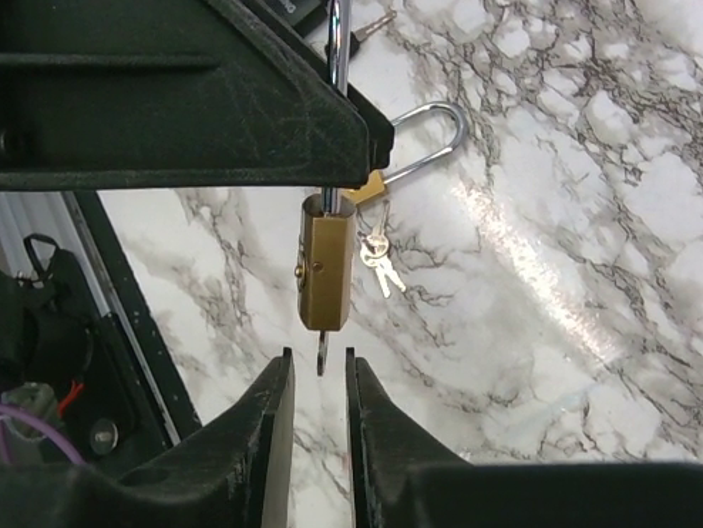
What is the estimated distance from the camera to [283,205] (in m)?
0.453

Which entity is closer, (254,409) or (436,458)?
(436,458)

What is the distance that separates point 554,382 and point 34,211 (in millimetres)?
524

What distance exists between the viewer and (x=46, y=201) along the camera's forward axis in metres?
0.571

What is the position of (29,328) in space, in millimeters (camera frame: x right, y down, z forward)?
(-256, 51, 435)

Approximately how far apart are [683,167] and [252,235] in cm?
30.7

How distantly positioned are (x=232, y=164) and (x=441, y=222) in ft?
0.975

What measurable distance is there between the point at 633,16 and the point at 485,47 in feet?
0.317

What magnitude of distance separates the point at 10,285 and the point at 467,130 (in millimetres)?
356

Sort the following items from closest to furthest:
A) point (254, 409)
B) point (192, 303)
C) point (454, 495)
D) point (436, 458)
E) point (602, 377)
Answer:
point (454, 495) < point (436, 458) < point (254, 409) < point (602, 377) < point (192, 303)

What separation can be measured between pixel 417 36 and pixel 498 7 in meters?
0.062

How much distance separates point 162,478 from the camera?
70mm

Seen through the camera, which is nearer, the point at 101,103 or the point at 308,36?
the point at 101,103

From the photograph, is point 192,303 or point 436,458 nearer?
point 436,458

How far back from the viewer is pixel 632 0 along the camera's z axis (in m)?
0.382

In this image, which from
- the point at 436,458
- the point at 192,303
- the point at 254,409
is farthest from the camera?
the point at 192,303

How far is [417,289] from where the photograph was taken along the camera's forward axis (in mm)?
391

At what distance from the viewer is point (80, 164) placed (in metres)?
0.114

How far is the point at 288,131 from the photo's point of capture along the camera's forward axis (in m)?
0.111

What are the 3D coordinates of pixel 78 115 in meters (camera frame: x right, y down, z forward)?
(-0.055, -0.030, 0.112)

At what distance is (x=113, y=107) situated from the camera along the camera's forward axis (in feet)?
0.366

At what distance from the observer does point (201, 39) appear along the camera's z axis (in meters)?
0.108

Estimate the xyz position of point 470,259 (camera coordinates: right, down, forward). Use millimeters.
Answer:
(81, -2, 382)
